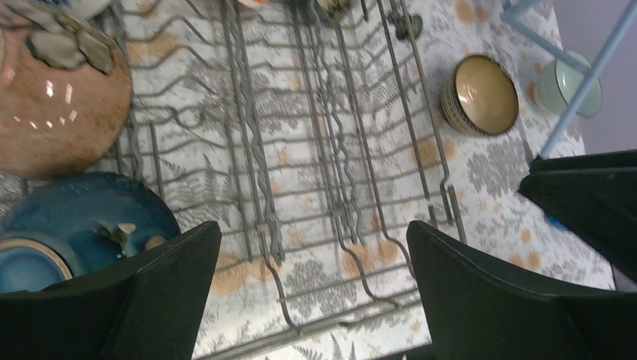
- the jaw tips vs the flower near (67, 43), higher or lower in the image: Lower.
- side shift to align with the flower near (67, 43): Left by 16.1 centimetres.
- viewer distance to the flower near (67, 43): 20.6 centimetres.
